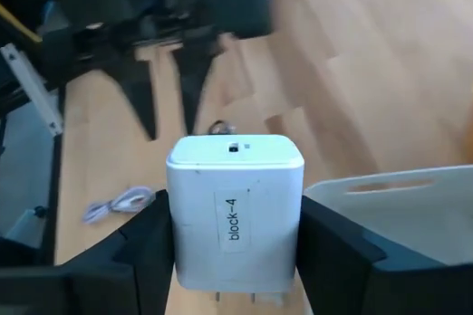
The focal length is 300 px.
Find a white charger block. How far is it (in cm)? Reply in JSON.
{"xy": [233, 173], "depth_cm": 8.1}
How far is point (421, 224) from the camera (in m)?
0.244
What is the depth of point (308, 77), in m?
0.346
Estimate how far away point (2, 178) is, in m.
2.013
